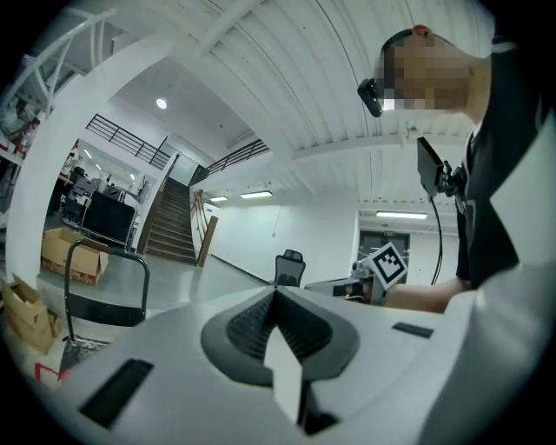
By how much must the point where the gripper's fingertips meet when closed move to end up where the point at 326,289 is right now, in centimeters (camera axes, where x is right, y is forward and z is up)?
(8.6, 11.0, -7.1)

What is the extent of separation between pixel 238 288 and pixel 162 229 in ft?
8.055

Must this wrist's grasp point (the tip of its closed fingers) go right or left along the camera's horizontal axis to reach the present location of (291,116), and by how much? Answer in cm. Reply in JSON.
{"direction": "right", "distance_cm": 21.2}

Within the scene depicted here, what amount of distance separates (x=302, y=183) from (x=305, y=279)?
222.2 centimetres

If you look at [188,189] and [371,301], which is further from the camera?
[188,189]

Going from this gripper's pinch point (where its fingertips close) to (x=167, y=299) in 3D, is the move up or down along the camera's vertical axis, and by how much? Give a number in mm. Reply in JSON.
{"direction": "down", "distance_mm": 758}

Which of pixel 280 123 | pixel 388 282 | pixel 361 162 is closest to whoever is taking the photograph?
pixel 388 282

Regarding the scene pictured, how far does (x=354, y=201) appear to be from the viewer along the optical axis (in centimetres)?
253.5

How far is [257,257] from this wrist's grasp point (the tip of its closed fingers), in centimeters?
357.3

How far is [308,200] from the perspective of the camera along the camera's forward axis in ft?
10.433

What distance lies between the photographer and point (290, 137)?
1906 millimetres

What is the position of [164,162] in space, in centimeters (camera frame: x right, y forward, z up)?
(-524.7, 478.7, 289.2)

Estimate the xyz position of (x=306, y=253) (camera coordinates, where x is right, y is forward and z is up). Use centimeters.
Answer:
(66.8, 278.3, -66.3)

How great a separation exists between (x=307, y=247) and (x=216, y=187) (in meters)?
3.487

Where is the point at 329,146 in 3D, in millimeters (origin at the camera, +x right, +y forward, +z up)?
(823, 1753, 1169)

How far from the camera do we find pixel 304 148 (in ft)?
6.699

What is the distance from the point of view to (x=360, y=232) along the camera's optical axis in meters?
4.482

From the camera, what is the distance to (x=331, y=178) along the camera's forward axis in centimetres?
261.3

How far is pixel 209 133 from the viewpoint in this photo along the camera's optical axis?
5.387 metres

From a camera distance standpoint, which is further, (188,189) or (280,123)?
(188,189)

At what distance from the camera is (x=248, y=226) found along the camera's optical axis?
4155 millimetres

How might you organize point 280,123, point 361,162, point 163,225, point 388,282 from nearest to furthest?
1. point 388,282
2. point 280,123
3. point 361,162
4. point 163,225

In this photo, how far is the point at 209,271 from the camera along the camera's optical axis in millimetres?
2746

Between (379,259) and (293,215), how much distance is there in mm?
3127

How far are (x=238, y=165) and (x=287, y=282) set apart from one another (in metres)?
3.043

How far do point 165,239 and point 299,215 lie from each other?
10.877ft

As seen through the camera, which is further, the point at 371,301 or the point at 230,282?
the point at 230,282
